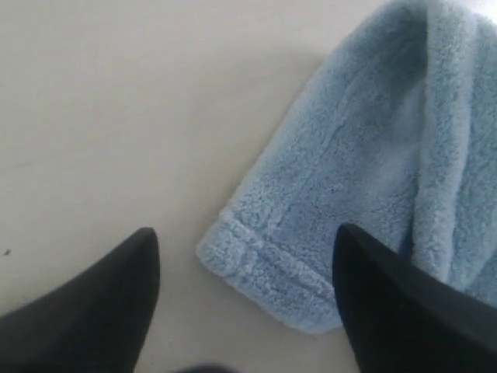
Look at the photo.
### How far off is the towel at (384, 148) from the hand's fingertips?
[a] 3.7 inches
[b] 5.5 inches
[a]

